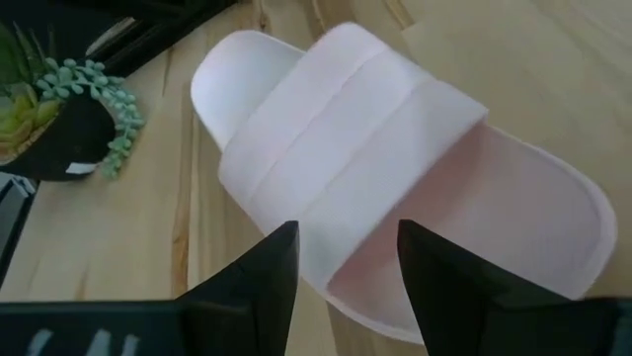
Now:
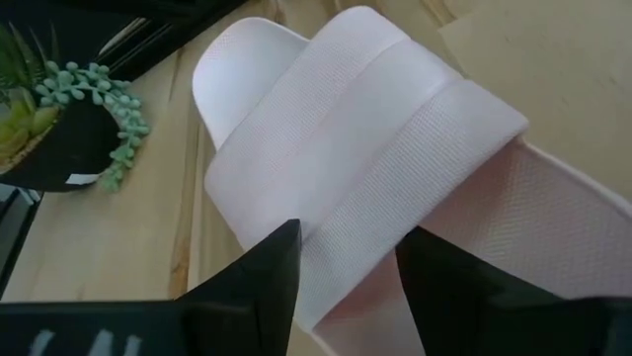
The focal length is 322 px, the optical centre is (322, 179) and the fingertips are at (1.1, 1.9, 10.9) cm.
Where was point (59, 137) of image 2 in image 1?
[61, 129]
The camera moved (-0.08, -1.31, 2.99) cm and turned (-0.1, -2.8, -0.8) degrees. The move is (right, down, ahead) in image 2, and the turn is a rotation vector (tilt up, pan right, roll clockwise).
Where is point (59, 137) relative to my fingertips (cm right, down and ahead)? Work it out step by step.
Match in image 1: (61, 129)
Lens distortion: small
With the camera's turn undone = (61, 129) rotated by (0.1, 2.8, 0.8) degrees = (87, 127)
Shift in x = 87 − 59 = 28 px
Pixels from centre = 87 − 322 = -235 px
Depth = (focal length × move right − pixels from centre × move ahead) / shift = (322 × (-0.08) − (-235) × 2.99) / 28 = (-25.76 − (-702.65)) / 28 = 676.89 / 28 = 24.2 cm
Right of the camera ≈ -20.1 cm
Down from the camera ≈ -3.1 cm
Offset = (right, down, depth) − fingertips = (-20.1, -3.1, 24.2) − (1.1, 1.9, 10.9) = (-21.2, -5.0, 13.3) cm
Is that point where the fingertips would close? no
